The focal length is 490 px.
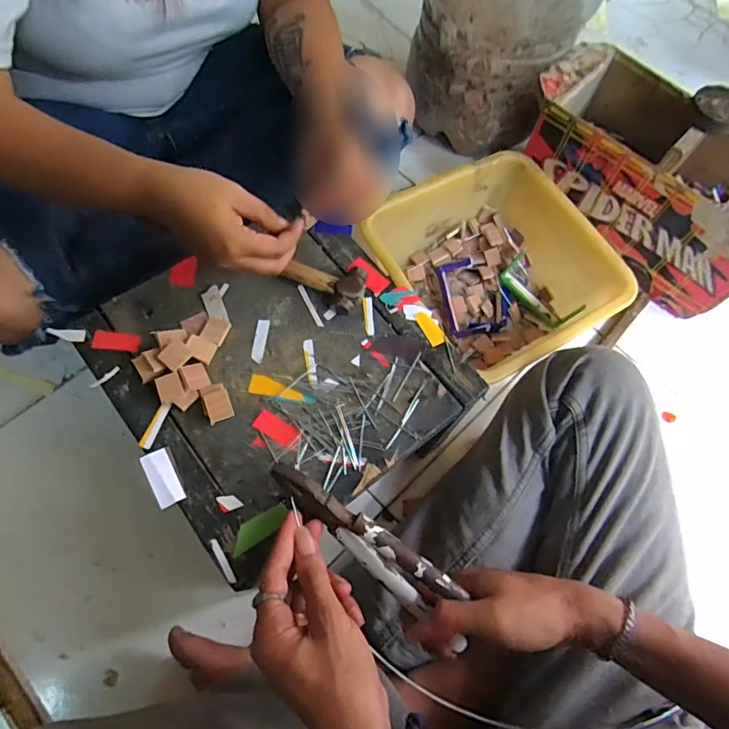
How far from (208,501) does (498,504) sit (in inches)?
11.01

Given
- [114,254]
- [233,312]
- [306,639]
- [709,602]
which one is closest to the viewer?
[306,639]

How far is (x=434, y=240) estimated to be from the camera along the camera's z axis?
716mm

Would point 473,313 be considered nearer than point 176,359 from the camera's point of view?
No

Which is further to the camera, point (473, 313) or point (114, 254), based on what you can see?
point (473, 313)

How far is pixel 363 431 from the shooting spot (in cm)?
41.7

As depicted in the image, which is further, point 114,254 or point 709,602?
point 709,602

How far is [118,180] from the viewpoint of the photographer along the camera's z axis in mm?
380

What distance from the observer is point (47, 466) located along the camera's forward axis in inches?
22.71

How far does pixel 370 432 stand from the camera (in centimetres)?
41.6

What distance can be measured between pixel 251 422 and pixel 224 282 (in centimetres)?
14.3

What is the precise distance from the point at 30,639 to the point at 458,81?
848 mm

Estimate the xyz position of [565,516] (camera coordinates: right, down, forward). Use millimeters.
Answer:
(194, 147, 469)

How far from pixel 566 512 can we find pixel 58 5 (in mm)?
664

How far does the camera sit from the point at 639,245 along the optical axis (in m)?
0.68

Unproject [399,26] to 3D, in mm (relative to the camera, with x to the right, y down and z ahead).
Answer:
(63, -616, 885)

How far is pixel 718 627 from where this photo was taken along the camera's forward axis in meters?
0.74

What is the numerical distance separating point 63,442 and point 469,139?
0.70 meters

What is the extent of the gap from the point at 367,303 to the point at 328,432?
0.433 ft

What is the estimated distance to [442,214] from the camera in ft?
2.25

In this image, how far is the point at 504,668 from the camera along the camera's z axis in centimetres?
43.9

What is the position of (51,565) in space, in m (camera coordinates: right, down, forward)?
(-0.343, 0.220, 0.533)

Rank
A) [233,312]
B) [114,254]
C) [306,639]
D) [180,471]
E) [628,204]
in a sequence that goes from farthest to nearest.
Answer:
[628,204]
[114,254]
[233,312]
[180,471]
[306,639]
